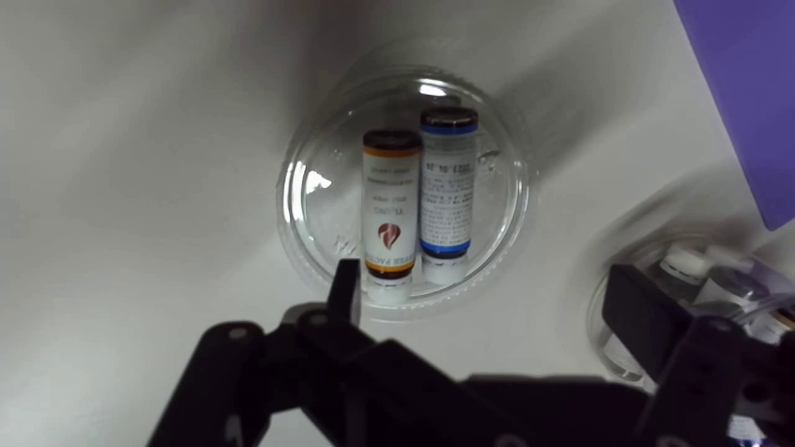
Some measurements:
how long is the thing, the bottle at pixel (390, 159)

8.1 cm

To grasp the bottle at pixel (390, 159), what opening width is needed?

2.4 cm

